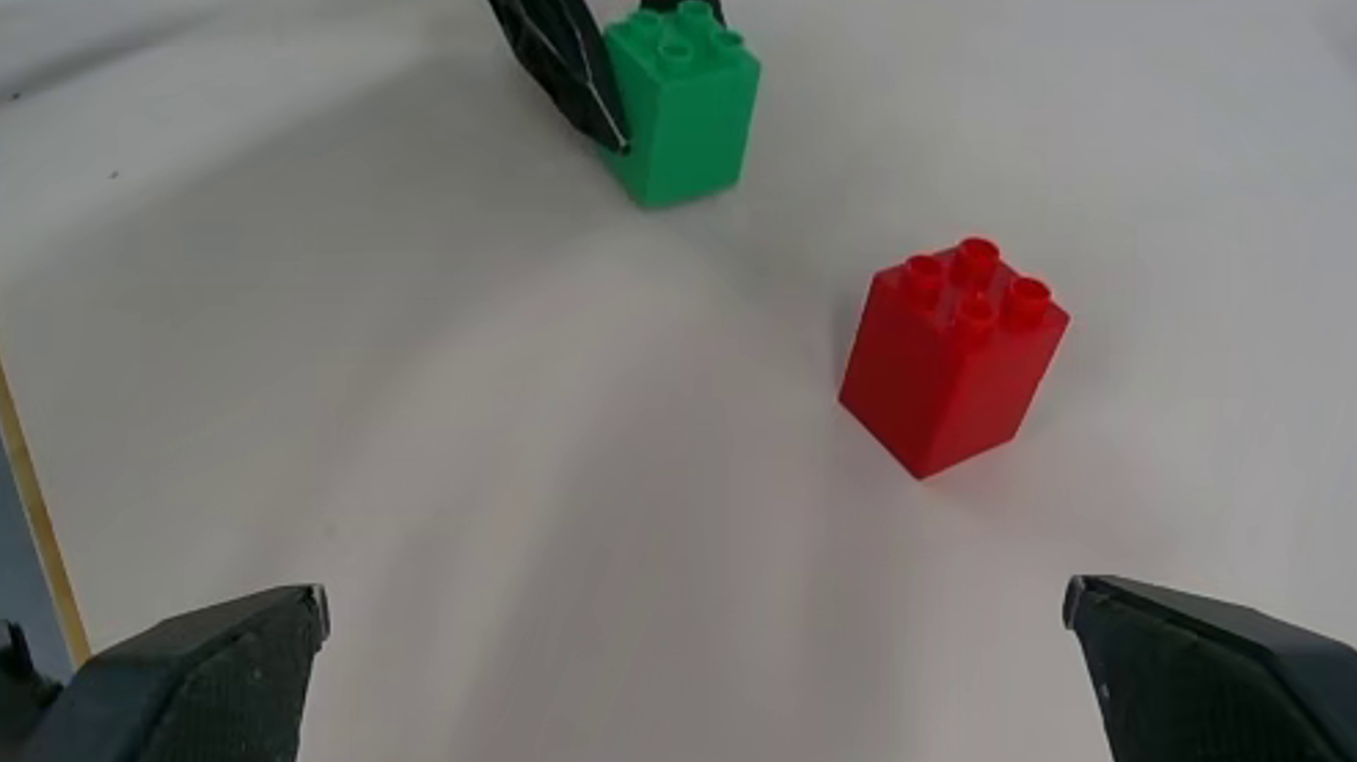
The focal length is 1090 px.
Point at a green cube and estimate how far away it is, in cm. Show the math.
Pixel: (689, 75)
Endpoints: (679, 202), (683, 2)
Span in pixels = √((683 - 679)² + (202 - 2)²) = 200 px
Physical span ≈ 5.3 cm
Distance from the camera = focal length · physical span / span in pixels = 1090 · 5.3 / 200 = 28.9 cm
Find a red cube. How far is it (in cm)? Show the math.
Pixel: (959, 336)
Endpoints: (898, 459), (996, 249)
Span in pixels = √((996 - 898)² + (459 - 249)²) = 232 px
Physical span ≈ 5.0 cm
Distance from the camera = focal length · physical span / span in pixels = 1090 · 5.0 / 232 = 23.5 cm
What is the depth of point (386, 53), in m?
0.35
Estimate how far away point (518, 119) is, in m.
0.33
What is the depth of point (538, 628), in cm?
21.3
